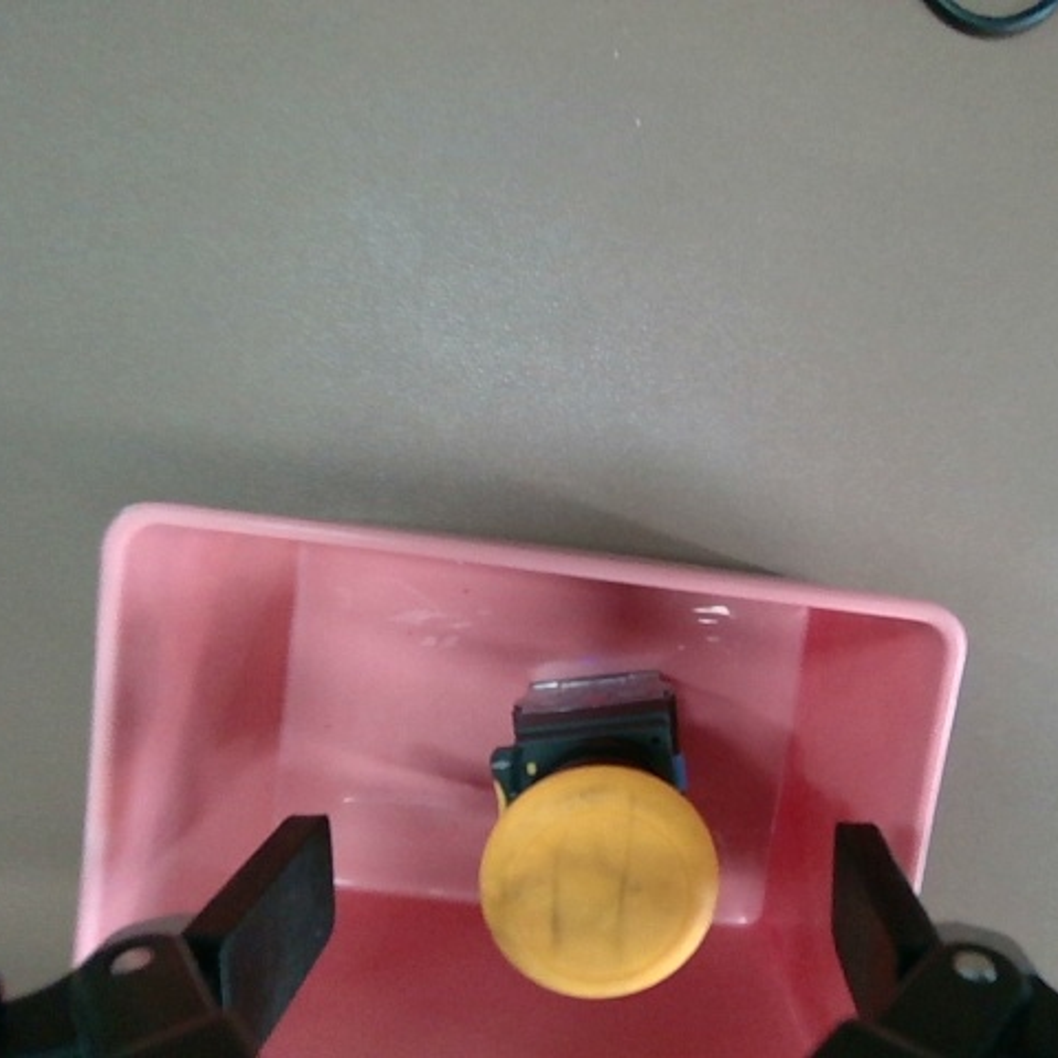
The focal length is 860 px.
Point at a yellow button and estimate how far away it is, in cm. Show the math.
Location: (600, 869)
Edge pixels: (481, 881), (717, 881)
Size in the image = 717 − 481 = 236 px
Real size ≈ 3.8 cm
Distance = focal length × real size / size in the image = 860 × 3.8 / 236 = 13.8 cm
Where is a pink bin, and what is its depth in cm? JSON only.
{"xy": [296, 666], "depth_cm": 20.7}
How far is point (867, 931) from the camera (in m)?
0.125
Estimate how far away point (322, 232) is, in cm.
19.9
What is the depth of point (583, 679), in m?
0.211
